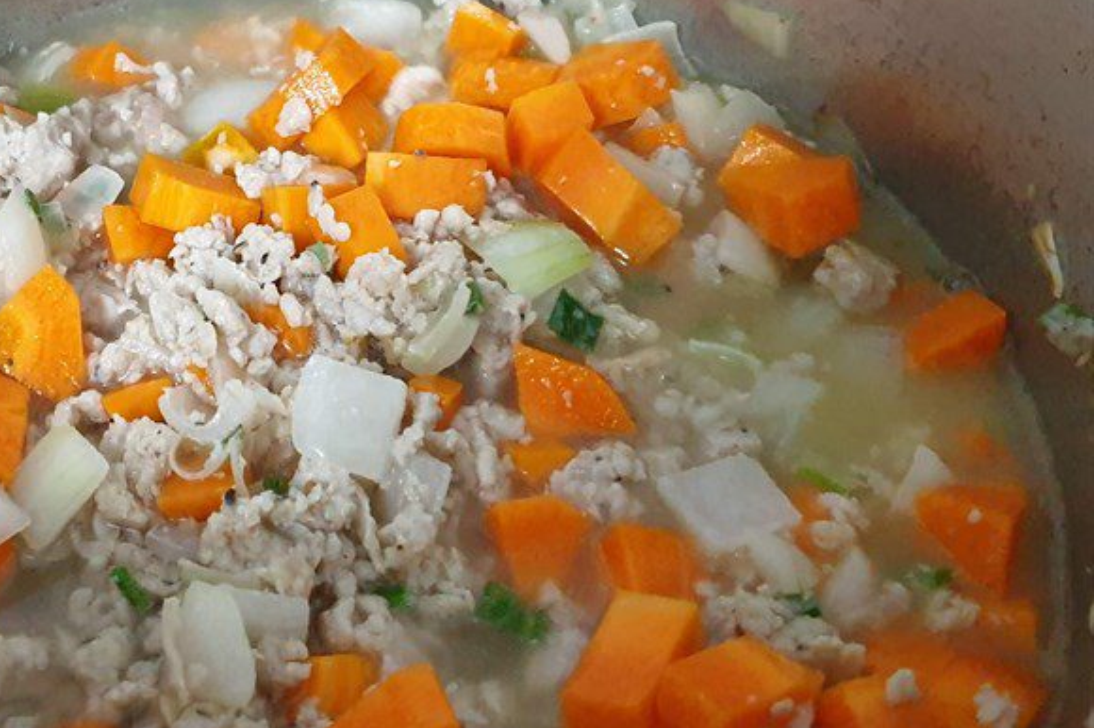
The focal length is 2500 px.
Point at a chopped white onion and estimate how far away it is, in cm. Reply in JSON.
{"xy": [727, 502], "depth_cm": 38.0}
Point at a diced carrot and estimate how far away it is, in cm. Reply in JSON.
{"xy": [627, 676], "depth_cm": 35.2}
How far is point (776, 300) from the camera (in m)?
0.416
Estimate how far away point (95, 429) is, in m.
0.391
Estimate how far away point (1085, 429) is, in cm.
39.2
